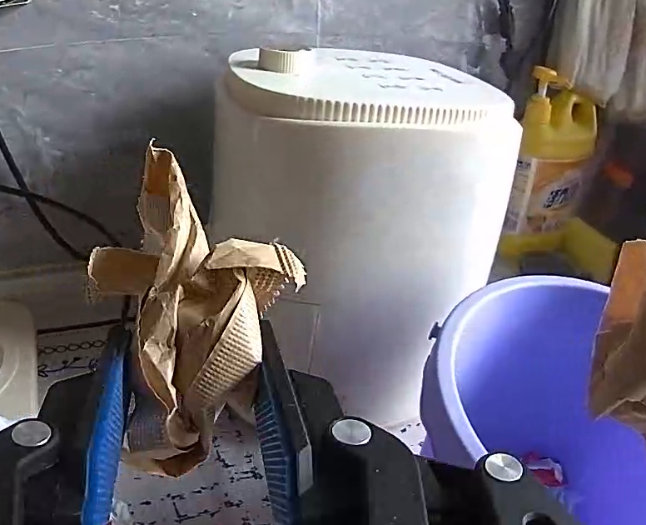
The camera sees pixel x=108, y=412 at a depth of 0.09 meters.
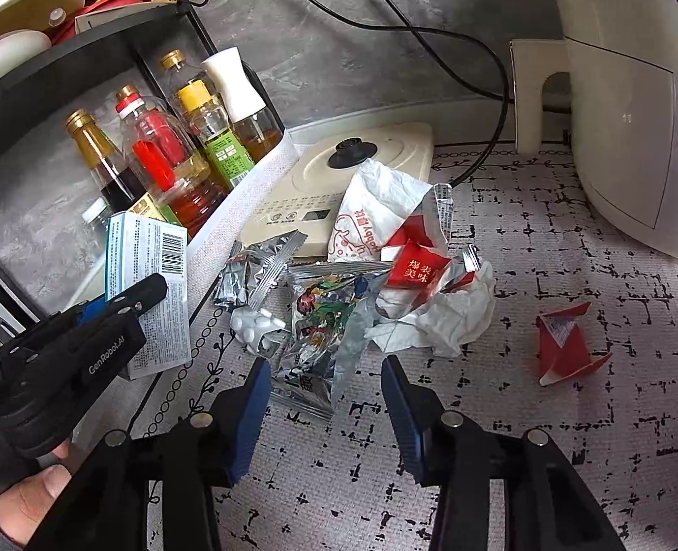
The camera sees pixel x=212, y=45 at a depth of 0.31 meters.
